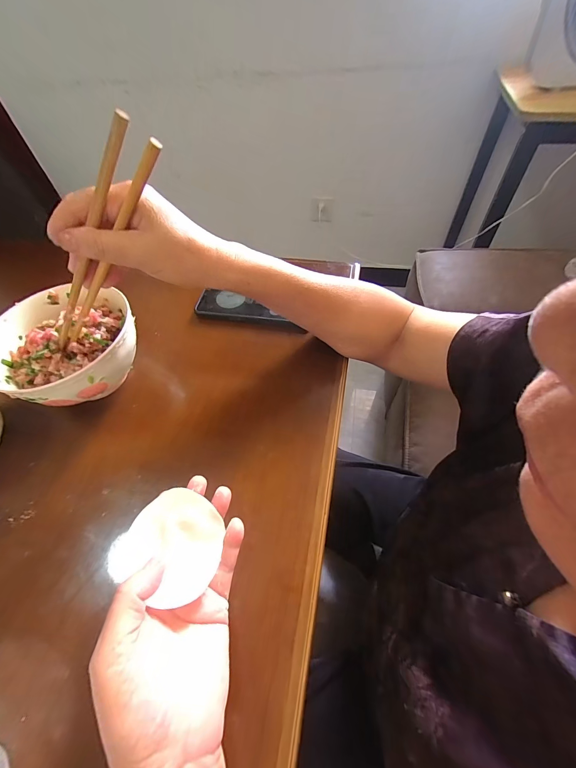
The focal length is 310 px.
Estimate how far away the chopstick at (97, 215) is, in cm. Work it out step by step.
Edge pixels: (123, 110), (60, 349)
Real span: about 20.3 cm
Span in pixels = sqrt((123 - 60)^2 + (349 - 110)^2) = 247 px
Depth = focal length * real span / span in pixels = 310 * 20.3 / 247 = 25.5 cm
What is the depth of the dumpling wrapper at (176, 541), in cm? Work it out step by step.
Edge pixels: (175, 487), (175, 609)
Real span: about 9.2 cm
Span in pixels = 609 - 487 = 122 px
Depth = focal length * real span / span in pixels = 310 * 9.2 / 122 = 23.4 cm
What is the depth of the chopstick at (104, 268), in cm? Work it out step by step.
Edge pixels: (156, 139), (74, 340)
Real span: about 18.2 cm
Span in pixels = sqrt((156 - 74)^2 + (340 - 139)^2) = 217 px
Depth = focal length * real span / span in pixels = 310 * 18.2 / 217 = 26.0 cm
